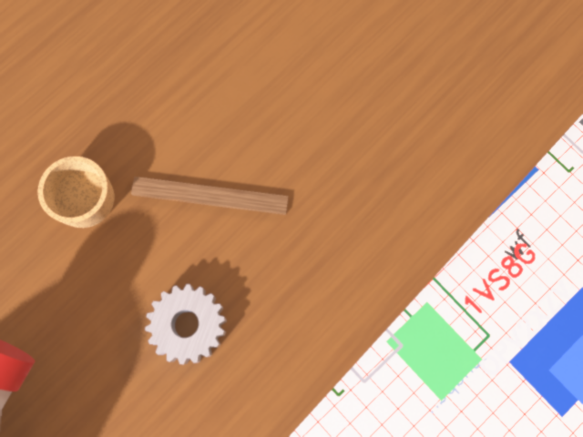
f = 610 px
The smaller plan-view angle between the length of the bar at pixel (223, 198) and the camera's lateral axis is 7°.
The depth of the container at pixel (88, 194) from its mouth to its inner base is 13 millimetres.
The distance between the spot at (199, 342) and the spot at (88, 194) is 93 millimetres.
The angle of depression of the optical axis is 77°.
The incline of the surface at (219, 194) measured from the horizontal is 0°.
